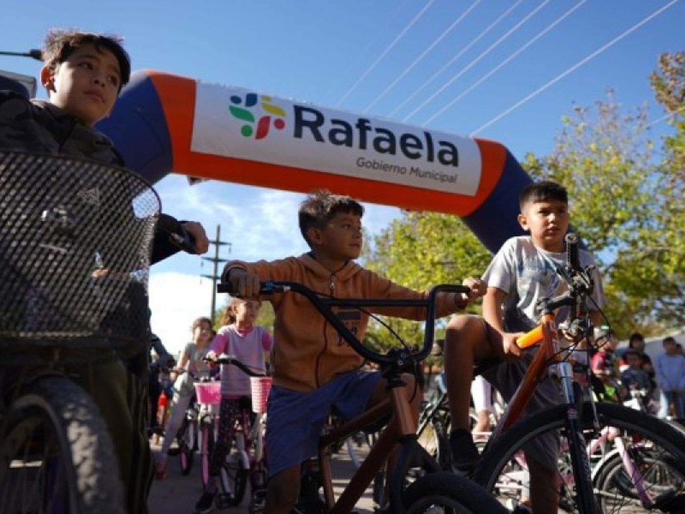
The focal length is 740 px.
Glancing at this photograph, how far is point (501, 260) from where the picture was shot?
3732 millimetres

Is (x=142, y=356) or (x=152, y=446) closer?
(x=142, y=356)

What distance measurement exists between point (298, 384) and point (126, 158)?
424 centimetres

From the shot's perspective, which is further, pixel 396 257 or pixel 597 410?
pixel 396 257

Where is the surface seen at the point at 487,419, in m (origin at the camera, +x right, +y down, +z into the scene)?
(1.32, 1.47, 6.68)

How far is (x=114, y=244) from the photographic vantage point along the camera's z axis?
1854mm

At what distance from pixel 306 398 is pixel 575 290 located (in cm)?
118

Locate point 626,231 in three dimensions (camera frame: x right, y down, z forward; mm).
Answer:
(8381, -767, 21747)

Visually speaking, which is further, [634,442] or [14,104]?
[634,442]

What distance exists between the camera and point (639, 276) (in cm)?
2274

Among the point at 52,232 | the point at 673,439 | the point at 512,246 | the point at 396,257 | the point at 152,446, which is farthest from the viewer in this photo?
the point at 396,257

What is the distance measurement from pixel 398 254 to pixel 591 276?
24.6m

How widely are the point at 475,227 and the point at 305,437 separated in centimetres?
630

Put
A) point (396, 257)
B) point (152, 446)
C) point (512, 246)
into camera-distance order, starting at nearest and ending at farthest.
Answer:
point (512, 246) → point (152, 446) → point (396, 257)

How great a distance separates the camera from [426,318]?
275 cm

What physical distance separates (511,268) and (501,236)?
5068mm

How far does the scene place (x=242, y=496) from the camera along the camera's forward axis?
627 centimetres

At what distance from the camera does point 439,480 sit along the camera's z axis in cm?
218

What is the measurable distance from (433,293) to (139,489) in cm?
124

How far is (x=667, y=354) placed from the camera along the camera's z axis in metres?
13.8

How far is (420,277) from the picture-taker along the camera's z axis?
928 inches

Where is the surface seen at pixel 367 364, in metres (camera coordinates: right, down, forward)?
(0.13, 0.56, 3.86)

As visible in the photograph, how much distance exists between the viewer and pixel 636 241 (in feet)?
71.8
